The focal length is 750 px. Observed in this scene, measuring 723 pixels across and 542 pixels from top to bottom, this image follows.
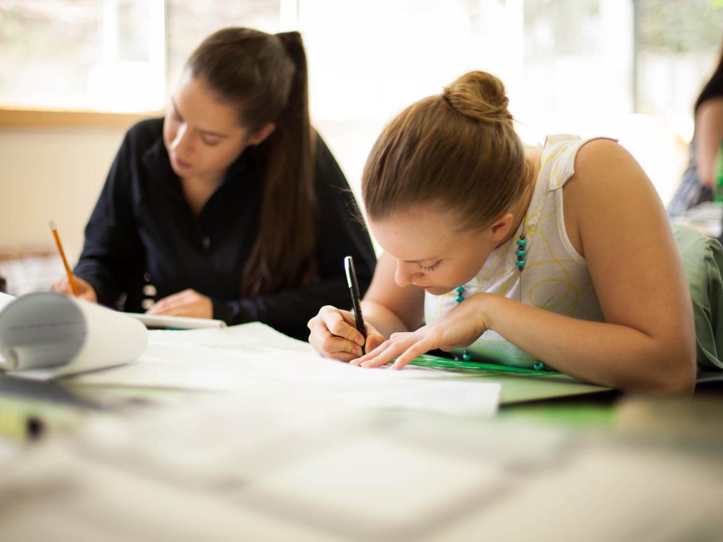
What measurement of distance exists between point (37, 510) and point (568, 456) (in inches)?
11.5

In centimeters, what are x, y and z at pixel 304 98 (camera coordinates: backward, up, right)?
(-163, 38, -13)

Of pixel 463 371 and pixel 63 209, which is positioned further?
pixel 63 209

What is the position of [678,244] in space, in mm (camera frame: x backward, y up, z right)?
(-1127, 39, 471)

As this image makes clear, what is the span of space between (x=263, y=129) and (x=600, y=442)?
49.9 inches

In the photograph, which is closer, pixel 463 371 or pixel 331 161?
pixel 463 371

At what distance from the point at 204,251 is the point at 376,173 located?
796mm

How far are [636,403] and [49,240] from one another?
2774mm

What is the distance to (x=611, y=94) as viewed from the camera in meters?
5.87

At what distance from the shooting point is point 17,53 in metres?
3.01

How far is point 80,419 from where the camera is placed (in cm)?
51

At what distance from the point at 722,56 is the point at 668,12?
3418 mm

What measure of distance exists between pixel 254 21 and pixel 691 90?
3.75 m

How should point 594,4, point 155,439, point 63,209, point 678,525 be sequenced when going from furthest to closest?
point 594,4
point 63,209
point 155,439
point 678,525

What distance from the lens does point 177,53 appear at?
362 cm

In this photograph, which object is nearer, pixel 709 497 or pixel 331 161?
pixel 709 497

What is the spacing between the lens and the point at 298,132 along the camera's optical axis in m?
1.62

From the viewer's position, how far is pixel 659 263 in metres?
0.90

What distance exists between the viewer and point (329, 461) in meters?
0.44

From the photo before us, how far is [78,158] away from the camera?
2.99 m

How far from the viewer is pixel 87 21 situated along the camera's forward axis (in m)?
3.23

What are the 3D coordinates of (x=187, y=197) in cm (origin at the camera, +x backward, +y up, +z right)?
(-167, 17, -39)

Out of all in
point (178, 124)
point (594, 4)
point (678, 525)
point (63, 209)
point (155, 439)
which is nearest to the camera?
point (678, 525)
